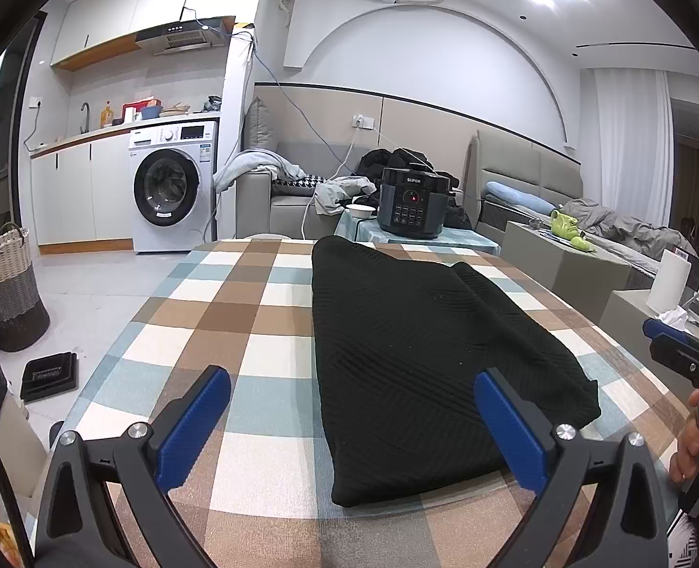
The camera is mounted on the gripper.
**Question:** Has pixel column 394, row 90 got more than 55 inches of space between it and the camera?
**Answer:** Yes.

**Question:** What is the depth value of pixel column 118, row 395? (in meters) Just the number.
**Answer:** 0.218

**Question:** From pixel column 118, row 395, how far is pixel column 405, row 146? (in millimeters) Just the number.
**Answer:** 3074

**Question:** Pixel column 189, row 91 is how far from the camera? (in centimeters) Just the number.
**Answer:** 202.0

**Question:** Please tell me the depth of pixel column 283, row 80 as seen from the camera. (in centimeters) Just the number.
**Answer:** 223.1

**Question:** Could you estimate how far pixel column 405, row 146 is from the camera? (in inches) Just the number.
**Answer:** 108.6

